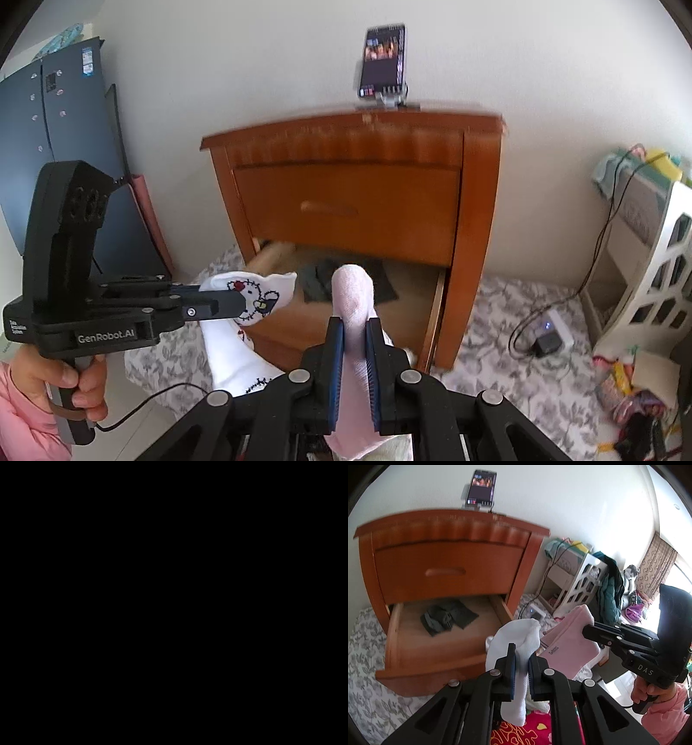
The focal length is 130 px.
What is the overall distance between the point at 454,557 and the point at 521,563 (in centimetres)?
17.4

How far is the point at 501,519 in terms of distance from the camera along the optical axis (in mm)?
210

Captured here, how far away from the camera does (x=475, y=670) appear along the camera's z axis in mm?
227

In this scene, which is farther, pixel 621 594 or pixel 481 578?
pixel 621 594

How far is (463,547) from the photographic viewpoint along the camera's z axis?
0.241m

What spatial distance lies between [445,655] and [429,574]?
202 millimetres

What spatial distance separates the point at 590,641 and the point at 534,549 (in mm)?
271

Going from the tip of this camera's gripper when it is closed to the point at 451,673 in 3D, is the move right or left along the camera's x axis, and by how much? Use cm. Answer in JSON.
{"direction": "left", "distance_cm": 12.2}

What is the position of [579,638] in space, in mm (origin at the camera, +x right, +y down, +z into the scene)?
(80, 35, 163)

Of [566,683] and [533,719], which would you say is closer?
[566,683]

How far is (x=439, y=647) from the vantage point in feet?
0.965

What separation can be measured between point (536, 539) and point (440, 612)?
0.336 meters

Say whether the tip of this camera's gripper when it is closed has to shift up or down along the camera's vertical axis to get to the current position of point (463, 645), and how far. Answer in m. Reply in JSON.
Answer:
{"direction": "down", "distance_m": 0.053}

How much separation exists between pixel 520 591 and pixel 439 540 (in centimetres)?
28.4

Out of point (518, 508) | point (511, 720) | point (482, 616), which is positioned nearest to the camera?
point (511, 720)

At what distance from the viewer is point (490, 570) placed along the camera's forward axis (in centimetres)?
31.6

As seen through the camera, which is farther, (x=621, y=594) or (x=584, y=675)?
(x=621, y=594)

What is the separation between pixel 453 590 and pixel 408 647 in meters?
0.204

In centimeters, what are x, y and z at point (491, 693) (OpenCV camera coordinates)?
(-1.6, 4.4, 6.1)

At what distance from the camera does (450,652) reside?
11.71 inches

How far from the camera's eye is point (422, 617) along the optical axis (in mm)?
323

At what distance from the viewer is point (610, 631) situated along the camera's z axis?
0.143 meters

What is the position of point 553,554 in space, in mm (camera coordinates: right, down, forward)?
(202, -351, 713)

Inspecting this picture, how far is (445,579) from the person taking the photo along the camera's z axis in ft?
0.888

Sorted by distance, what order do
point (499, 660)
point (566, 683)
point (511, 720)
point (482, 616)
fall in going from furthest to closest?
point (482, 616)
point (511, 720)
point (499, 660)
point (566, 683)

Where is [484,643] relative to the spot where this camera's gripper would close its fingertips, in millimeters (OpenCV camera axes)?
(-99, 50, 230)

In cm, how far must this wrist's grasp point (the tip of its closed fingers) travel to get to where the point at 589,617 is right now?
9.8
